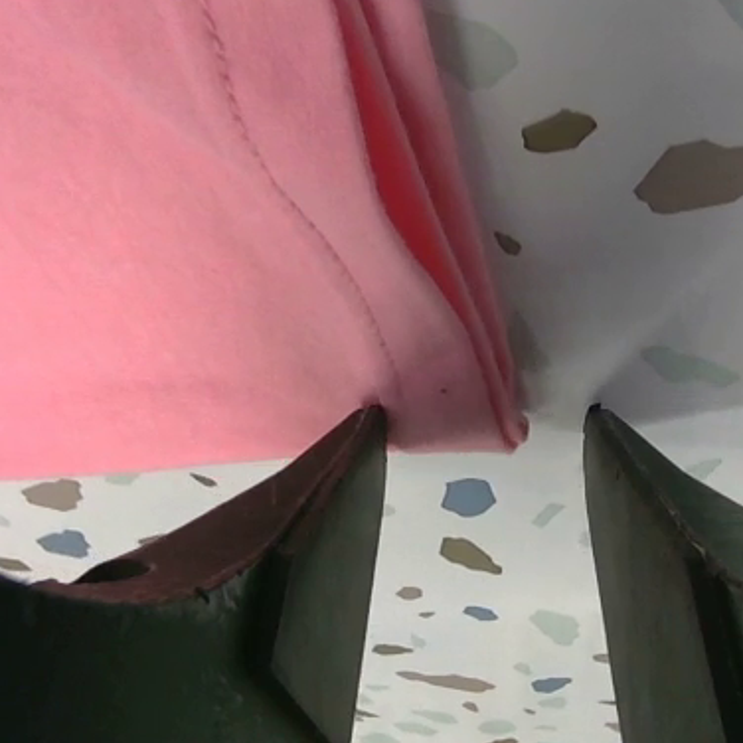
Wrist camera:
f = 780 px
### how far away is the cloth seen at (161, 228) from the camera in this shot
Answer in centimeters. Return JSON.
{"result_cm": 12.5}

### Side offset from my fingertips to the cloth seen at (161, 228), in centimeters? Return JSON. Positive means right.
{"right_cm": -5.2}

